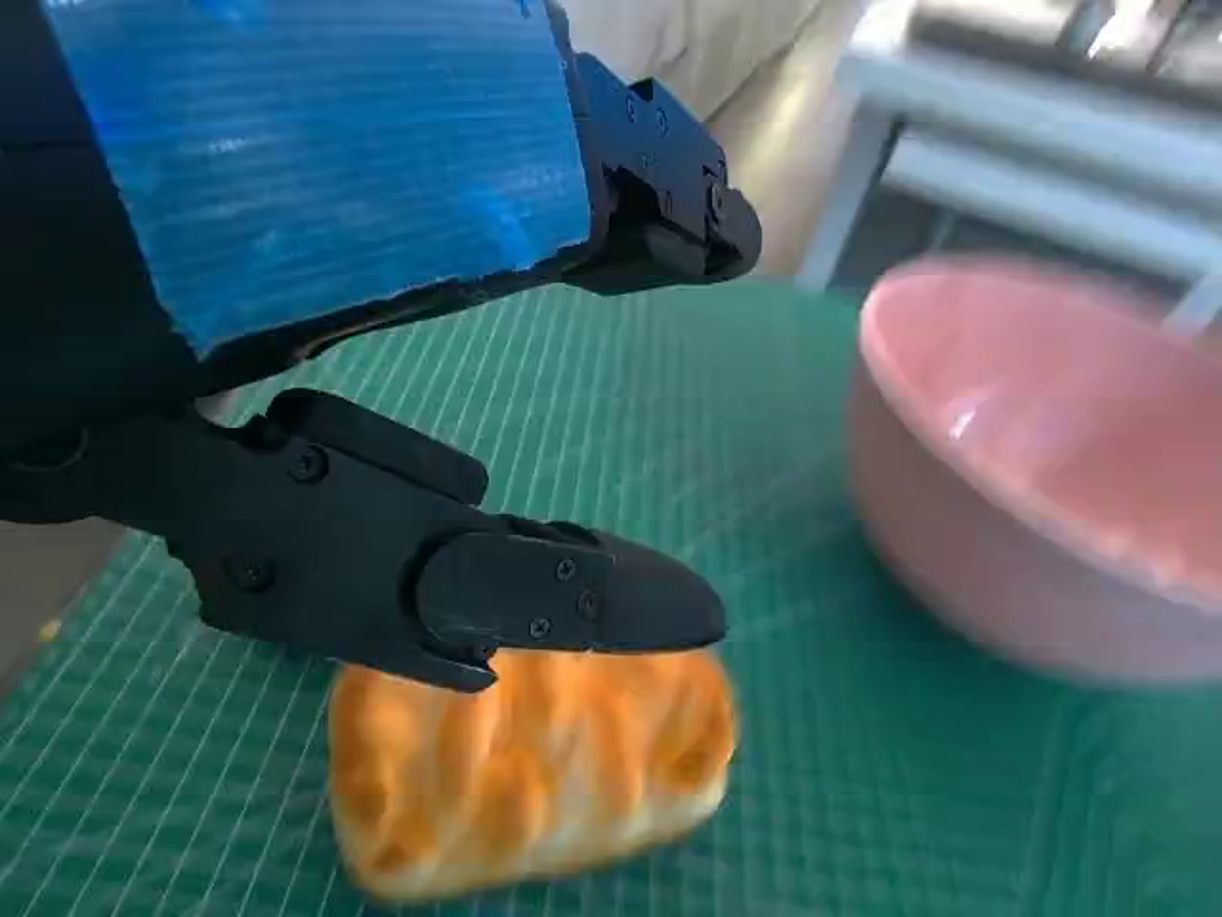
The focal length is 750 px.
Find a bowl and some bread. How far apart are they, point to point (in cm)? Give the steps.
Bowl: at (1051, 480), depth ≈ 35.5 cm
Bread: at (537, 767), depth ≈ 18.2 cm
Offset across the image ≈ 23.8 cm
Depth offset = 35.5 - 18.2 = 17.3 cm
Distance = sqrt(offset across the image^2 + depth offset^2) = sqrt(23.8^2 + 17.3^2) = 29.4 cm
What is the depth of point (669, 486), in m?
0.333
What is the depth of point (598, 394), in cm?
37.1
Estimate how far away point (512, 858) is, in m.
0.175
